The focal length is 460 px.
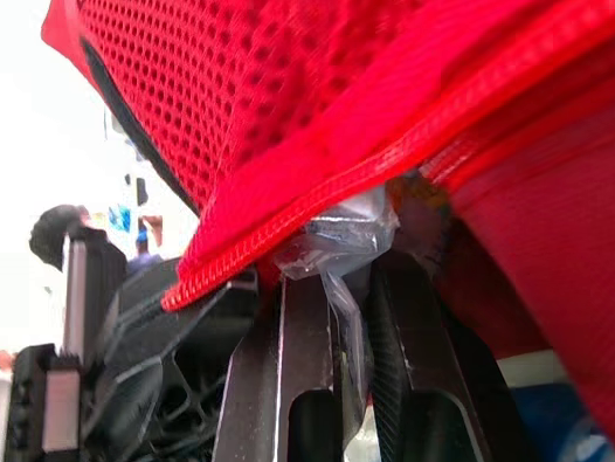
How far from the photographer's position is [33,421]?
0.10 m

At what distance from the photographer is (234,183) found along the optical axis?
0.246 ft

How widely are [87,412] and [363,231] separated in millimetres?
75

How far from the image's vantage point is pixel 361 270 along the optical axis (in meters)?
0.08

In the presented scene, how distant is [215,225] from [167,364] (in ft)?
0.08

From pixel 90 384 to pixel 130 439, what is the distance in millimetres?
23

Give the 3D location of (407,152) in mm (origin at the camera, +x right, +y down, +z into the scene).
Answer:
(12, -9, 56)

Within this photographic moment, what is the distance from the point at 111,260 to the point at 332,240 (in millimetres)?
91

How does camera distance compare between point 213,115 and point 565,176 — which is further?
point 213,115

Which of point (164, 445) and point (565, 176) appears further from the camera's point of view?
point (164, 445)

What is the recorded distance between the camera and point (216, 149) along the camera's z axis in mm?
87

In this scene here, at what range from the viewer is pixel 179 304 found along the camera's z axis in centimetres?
7.5

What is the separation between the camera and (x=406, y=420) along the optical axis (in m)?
0.06

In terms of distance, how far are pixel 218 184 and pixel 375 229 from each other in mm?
29

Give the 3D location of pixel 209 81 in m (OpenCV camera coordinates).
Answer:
(-0.019, -0.029, 0.087)

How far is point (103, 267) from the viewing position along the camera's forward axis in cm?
13.4

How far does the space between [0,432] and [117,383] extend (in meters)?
0.06

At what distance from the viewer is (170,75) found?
9.7 cm

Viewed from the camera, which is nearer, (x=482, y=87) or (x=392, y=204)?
(x=482, y=87)

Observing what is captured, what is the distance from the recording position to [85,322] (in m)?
0.12

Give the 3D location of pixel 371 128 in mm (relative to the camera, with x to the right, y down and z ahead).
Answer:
(8, -14, 61)
